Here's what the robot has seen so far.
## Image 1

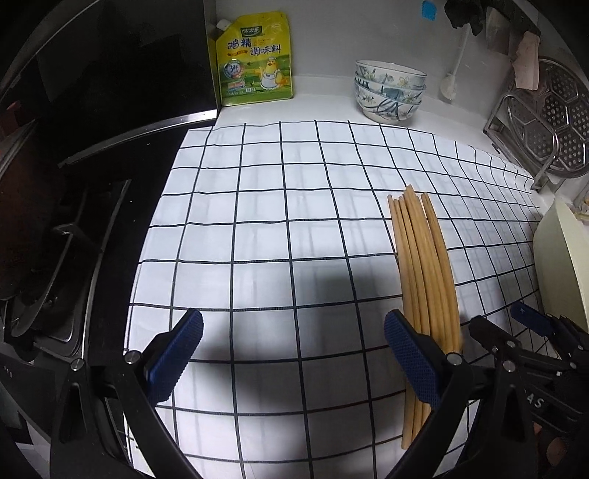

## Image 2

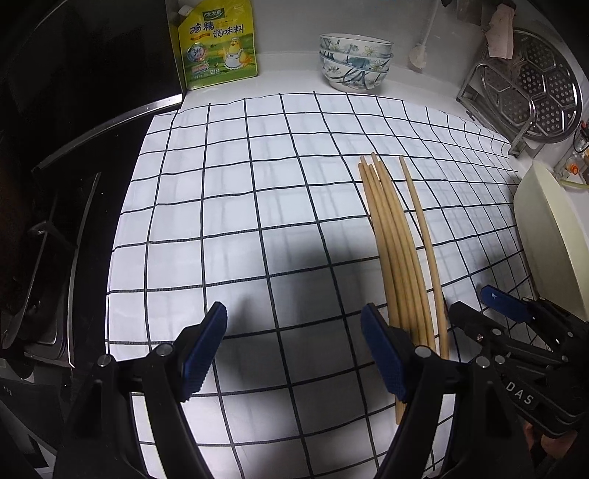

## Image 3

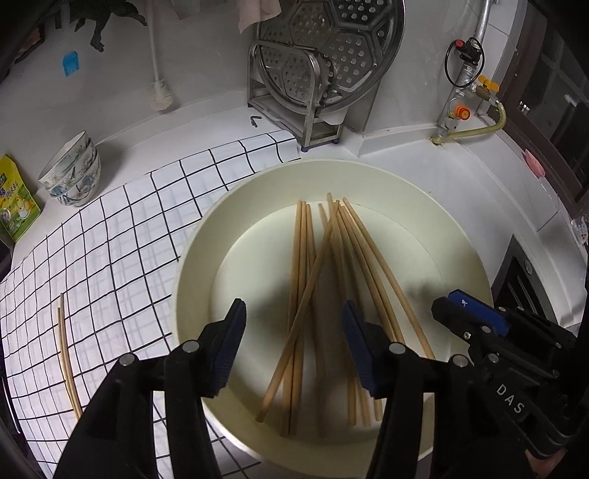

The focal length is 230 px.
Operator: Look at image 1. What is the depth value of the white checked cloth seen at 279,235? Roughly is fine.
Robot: ~193 mm
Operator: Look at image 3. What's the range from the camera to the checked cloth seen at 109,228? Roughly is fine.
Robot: ~239 mm
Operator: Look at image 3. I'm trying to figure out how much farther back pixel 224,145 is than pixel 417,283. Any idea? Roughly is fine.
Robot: ~77 mm
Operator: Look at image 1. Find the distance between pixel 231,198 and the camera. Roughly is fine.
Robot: ~210 mm
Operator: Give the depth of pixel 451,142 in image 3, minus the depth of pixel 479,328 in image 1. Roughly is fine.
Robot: 308 mm
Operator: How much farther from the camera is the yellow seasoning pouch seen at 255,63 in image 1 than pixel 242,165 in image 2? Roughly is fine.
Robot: 76 mm
